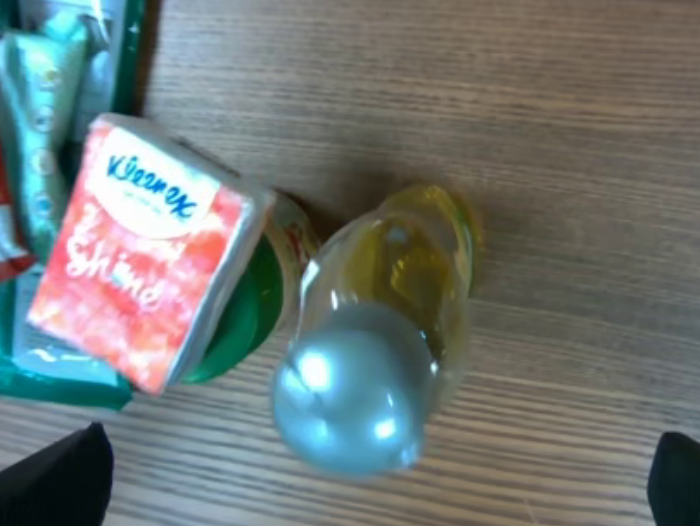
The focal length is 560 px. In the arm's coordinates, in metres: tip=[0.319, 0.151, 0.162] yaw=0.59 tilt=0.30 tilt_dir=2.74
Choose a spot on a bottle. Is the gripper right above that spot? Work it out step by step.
Bottle: at (372, 367)
Where the gripper would land: (388, 429)
Offset right in the picture ≈ -0.003 m
Offset up in the picture ≈ 0.012 m
Picture right, in the arm's axes = (cos(yaw), sin(yaw)) = (cos(0.59), sin(0.59)) = (0.831, 0.556)
Picture up, in the arm's axes = (-sin(yaw), cos(yaw)) = (-0.556, 0.831)
Move = offset right · picture right + offset up · picture up = -0.003 · (0.831, 0.556) + 0.012 · (-0.556, 0.831) = (-0.009, 0.008) m
Target = tip + move = (0.319, 0.151) + (-0.009, 0.008) = (0.310, 0.159) m
Distance to move = √((-0.009)² + 0.008²) = 0.012 m
Lined up (within 0.02 m)? 0.012 < 0.02, so yes
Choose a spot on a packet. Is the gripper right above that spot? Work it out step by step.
Packet: at (165, 220)
Where the gripper would land: (388, 429)
Offset right in the picture ≈ -0.075 m
Offset up in the picture ≈ 0.030 m
Picture right, in the arm's axes = (cos(yaw), sin(yaw)) = (cos(0.59), sin(0.59)) = (0.831, 0.556)
Picture up, in the arm's axes = (-sin(yaw), cos(yaw)) = (-0.556, 0.831)
Move = offset right · picture right + offset up · picture up = -0.075 · (0.831, 0.556) + 0.030 · (-0.556, 0.831) = (-0.079, -0.017) m
Target = tip + move = (0.319, 0.151) + (-0.079, -0.017) = (0.240, 0.134) m
Distance to move = √((-0.079)² + (-0.017)²) = 0.081 m
Lined up (within 0.02 m)? 0.081 ≥ 0.02, so no
